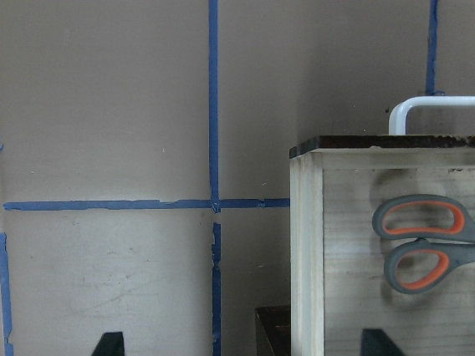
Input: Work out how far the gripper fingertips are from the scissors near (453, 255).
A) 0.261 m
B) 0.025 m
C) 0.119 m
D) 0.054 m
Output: A)
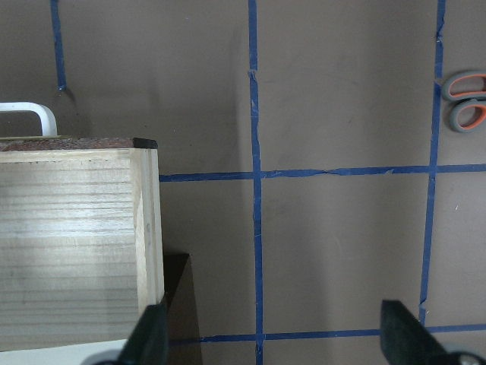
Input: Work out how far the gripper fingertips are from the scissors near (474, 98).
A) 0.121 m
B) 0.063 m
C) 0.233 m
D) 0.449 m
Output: D)
